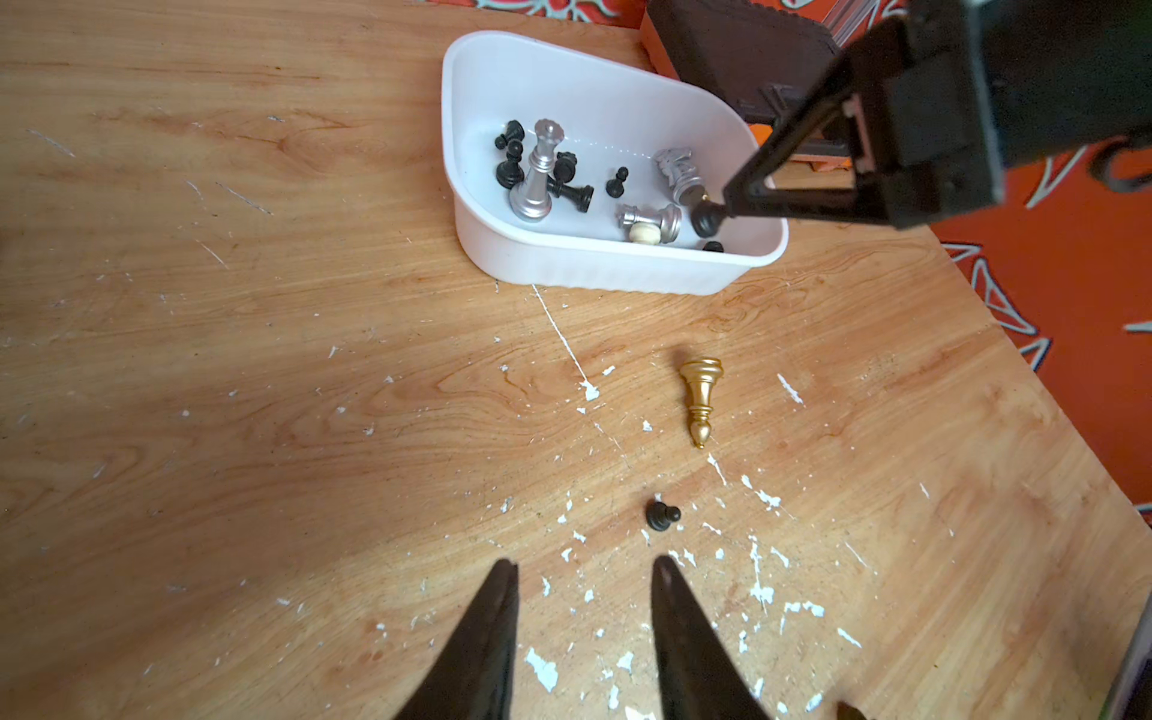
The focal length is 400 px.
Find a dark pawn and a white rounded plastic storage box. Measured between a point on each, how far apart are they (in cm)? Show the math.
Dark pawn: pixel (561, 191), depth ~ 31.1 cm
White rounded plastic storage box: pixel (626, 113), depth ~ 33.6 cm
Gap in the image plane ~ 8.6 cm
Depth gap = 33.6 - 31.1 = 2.5 cm
Straight-line distance = sqrt(gap in the image plane**2 + depth gap**2) = sqrt(8.6**2 + 2.5**2) = 9.0 cm
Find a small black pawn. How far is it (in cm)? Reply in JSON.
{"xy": [662, 513], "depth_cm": 23.8}
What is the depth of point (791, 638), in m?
0.246
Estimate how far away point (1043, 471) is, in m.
0.403
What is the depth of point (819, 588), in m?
0.266
